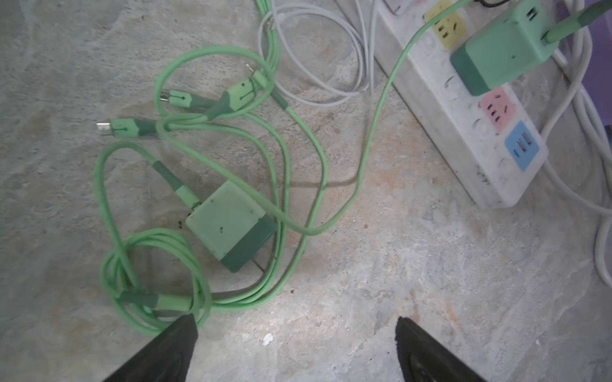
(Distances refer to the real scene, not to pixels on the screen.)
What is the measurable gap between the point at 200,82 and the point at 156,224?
0.102 metres

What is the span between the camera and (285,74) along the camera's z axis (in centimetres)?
17.6

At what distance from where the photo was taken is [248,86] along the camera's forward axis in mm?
154

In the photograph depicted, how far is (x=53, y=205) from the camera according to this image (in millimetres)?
134

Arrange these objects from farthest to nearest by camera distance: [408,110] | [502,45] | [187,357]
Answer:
[408,110] → [502,45] → [187,357]

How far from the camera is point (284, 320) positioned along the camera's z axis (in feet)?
0.554

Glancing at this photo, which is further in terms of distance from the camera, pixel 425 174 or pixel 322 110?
pixel 425 174

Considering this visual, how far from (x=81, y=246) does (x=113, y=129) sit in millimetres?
74

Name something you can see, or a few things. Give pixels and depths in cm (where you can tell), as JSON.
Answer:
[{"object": "loose charger", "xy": [228, 224], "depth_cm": 13.6}, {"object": "green cable", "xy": [311, 231]}]

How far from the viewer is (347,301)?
18.3 centimetres

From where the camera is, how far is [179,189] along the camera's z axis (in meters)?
0.138

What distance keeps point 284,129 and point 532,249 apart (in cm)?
30.7

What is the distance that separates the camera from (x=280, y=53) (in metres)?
0.176

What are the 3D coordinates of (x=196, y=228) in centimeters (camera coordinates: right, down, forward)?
(-6.2, 1.5, 13.2)

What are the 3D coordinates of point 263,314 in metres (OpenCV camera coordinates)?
(-0.025, 0.080, 0.165)

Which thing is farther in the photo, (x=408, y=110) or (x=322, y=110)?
(x=408, y=110)

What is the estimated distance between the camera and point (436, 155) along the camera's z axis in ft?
0.701

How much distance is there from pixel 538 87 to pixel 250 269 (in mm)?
383
